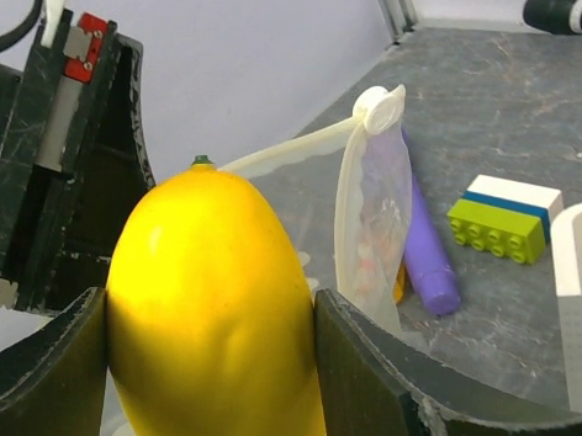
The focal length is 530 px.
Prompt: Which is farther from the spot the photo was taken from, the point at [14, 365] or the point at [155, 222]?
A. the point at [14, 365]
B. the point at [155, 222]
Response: B

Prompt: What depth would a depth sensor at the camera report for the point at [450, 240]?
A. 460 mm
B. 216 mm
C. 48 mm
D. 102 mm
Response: A

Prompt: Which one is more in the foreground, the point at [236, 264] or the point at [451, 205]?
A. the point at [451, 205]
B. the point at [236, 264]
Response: B

